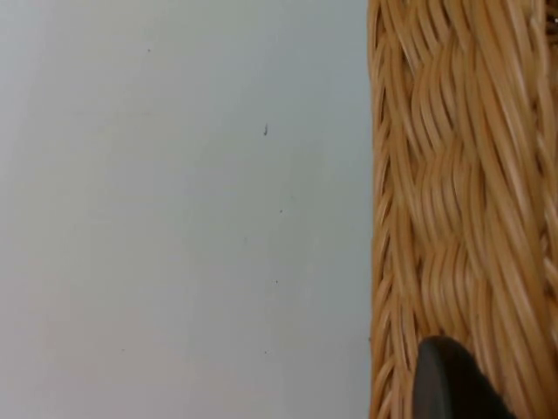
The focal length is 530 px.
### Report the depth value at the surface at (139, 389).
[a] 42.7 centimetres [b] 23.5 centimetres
[b]

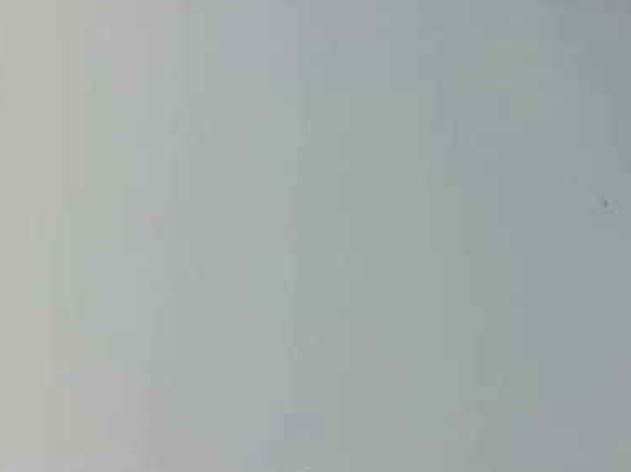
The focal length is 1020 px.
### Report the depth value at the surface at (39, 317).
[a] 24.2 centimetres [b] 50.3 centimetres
[b]

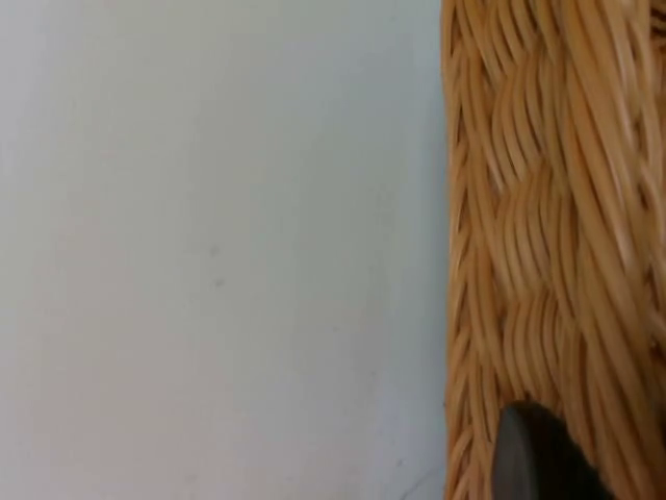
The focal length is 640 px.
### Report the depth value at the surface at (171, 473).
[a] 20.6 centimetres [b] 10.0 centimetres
[a]

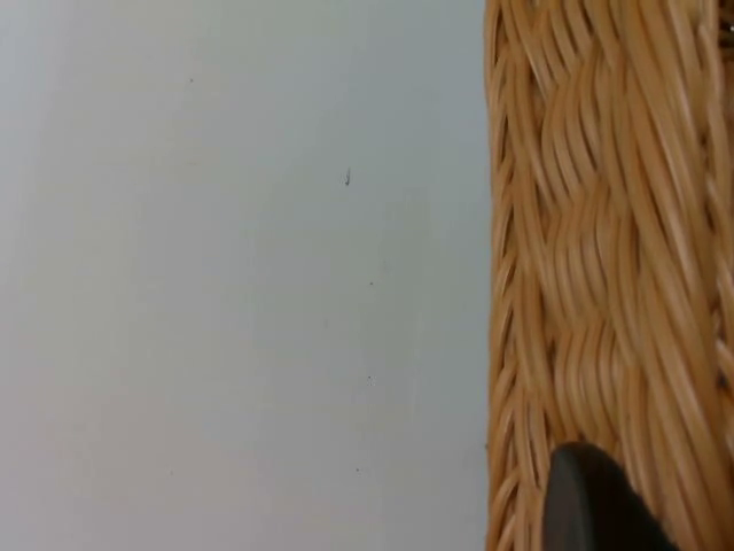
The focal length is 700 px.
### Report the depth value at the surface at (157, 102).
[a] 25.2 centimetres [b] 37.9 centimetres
[a]

